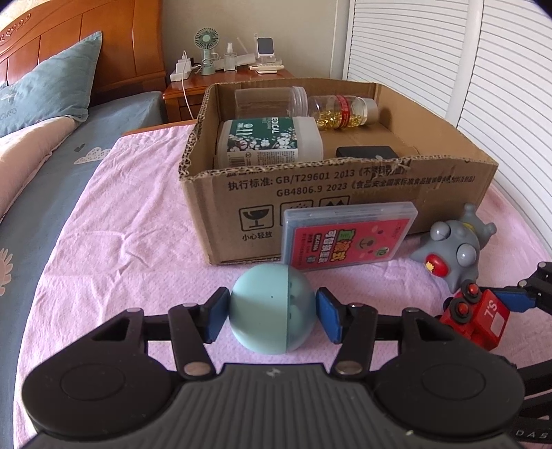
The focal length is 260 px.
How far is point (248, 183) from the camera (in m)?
0.135
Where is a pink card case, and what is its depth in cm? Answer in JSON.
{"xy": [345, 238], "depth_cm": 15.8}
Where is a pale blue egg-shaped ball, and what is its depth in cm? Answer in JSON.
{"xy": [273, 311], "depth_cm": 12.8}
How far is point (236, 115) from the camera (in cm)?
30.2
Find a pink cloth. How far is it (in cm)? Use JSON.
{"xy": [121, 249], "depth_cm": 19.3}
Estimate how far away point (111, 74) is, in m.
0.742
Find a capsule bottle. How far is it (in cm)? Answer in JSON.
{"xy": [342, 112], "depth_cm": 29.1}
